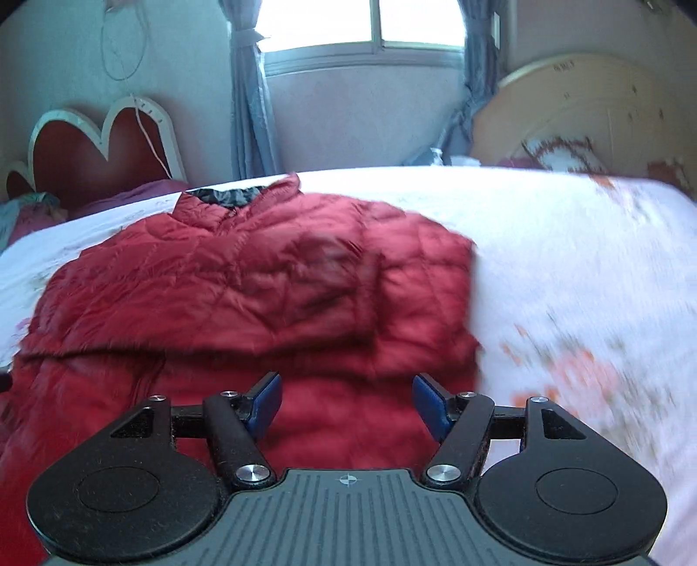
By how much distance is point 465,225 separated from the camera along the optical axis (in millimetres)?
357

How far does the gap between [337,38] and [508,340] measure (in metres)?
1.34

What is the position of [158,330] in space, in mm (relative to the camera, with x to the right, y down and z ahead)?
(-151, 23, 225)

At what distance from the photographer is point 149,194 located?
118.8 cm

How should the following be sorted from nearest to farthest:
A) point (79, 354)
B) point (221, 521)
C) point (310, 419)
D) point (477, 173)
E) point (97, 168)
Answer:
1. point (221, 521)
2. point (310, 419)
3. point (79, 354)
4. point (477, 173)
5. point (97, 168)

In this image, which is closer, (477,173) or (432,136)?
(477,173)

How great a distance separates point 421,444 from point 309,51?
1385mm

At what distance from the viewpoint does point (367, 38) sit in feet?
3.26

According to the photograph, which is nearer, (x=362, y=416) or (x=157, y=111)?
(x=362, y=416)

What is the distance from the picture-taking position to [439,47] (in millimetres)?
985

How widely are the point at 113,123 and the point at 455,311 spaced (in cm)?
161.3

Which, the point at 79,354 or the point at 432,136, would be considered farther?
the point at 432,136

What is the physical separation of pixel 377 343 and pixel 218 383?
0.11 meters

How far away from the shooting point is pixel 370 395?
19.2cm

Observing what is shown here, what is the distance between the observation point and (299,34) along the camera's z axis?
976mm

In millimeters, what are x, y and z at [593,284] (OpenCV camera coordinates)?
(256, -18, 272)

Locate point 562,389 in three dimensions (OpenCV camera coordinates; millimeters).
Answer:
(157, 66, 197)

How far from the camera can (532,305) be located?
261 mm

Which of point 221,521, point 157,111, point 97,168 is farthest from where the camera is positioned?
point 97,168

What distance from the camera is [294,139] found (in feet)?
4.05

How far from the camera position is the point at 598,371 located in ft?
0.66

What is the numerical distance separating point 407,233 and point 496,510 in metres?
0.29

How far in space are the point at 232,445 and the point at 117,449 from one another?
29 mm
